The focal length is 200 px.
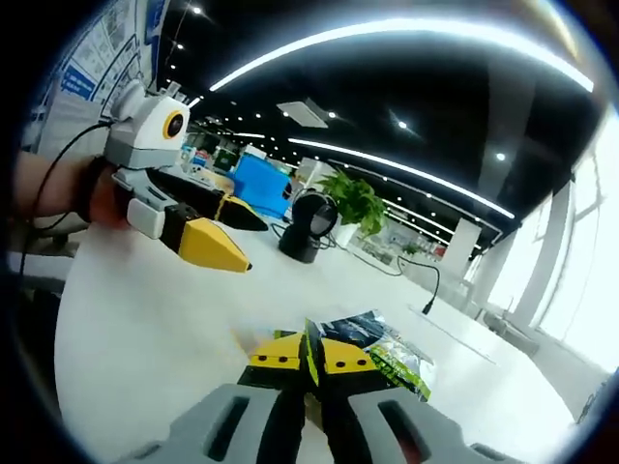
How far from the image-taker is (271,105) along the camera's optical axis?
408.3 centimetres

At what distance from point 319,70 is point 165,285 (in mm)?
3480

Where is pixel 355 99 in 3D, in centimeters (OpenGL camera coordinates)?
(56.0, 231.7, -279.3)

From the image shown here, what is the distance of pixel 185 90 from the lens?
11.447ft

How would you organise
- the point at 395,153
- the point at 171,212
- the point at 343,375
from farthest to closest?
1. the point at 395,153
2. the point at 171,212
3. the point at 343,375

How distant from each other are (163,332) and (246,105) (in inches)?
236.46

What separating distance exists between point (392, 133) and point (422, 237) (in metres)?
2.857

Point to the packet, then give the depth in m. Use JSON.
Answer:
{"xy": [372, 350], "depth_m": 0.155}

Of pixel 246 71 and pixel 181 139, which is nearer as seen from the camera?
pixel 181 139

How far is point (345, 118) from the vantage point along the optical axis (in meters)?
3.492

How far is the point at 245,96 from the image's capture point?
3.929 metres

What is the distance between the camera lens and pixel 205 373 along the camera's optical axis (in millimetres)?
86

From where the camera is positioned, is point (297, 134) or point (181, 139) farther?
point (297, 134)

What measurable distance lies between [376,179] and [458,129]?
2.999 metres

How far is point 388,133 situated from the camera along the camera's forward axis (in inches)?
130.05

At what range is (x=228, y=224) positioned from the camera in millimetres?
193

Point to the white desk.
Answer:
(145, 319)

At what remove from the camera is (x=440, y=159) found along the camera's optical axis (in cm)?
309.8

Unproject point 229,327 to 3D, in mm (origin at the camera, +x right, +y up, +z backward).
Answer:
(-71, -69, -138)
